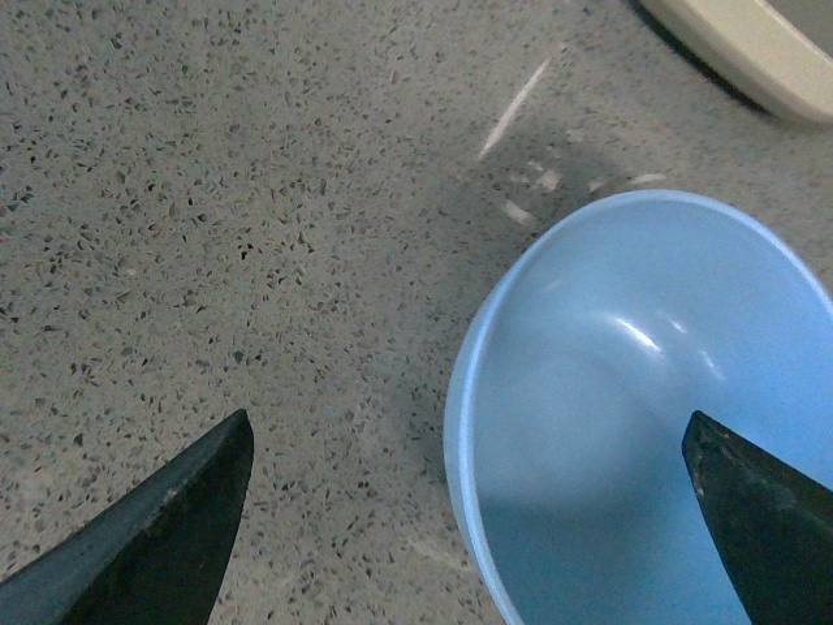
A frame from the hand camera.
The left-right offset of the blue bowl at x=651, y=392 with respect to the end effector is 3 inches to the right.
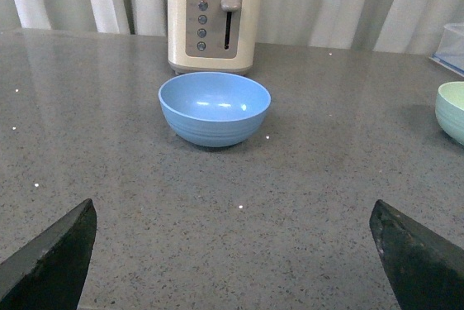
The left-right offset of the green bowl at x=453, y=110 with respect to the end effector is 12 inches to the right.
